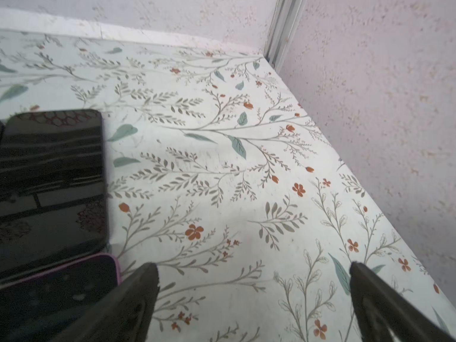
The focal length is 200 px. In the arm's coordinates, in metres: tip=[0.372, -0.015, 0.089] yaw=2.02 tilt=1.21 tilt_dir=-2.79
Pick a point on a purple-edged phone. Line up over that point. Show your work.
Purple-edged phone: at (45, 292)
Where the gripper would land: (227, 303)
Gap right in the image ~ -0.115 m
Gap up in the image ~ 0.001 m
Image right, in the arm's axes = (cos(yaw), sin(yaw)) = (cos(2.02), sin(2.02)) = (-0.434, 0.901)
Image up, in the arm's axes = (-sin(yaw), cos(yaw)) = (-0.901, -0.434)
Move = gap right * image right + gap up * image up = -0.115 * (-0.434, 0.901) + 0.001 * (-0.901, -0.434) = (0.049, -0.104) m
New position = tip + move = (0.372, -0.015) + (0.049, -0.104) = (0.421, -0.119) m
Distance to move = sqrt(0.049**2 + (-0.104)**2) = 0.115 m
Lined up before moving (within 0.02 m)? 0.115 >= 0.02, so no
